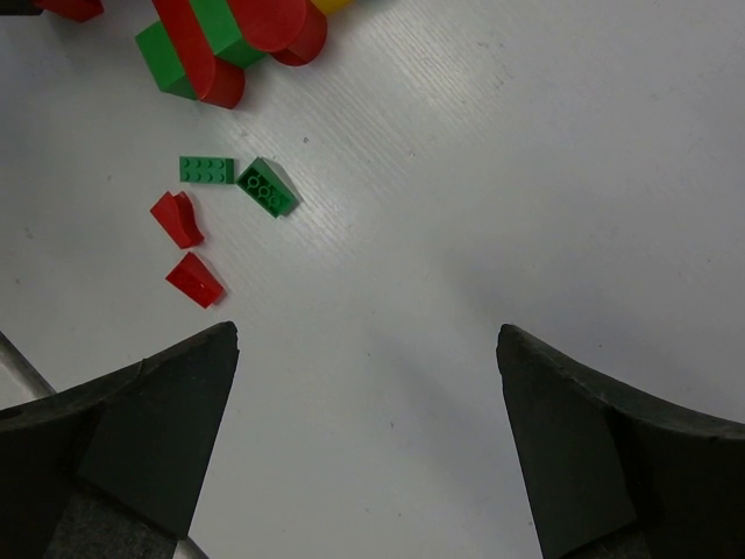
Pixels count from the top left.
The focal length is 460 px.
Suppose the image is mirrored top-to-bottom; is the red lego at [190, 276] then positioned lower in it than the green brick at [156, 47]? no
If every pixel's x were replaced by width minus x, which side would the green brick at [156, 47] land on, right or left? right
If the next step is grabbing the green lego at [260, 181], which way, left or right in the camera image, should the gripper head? left
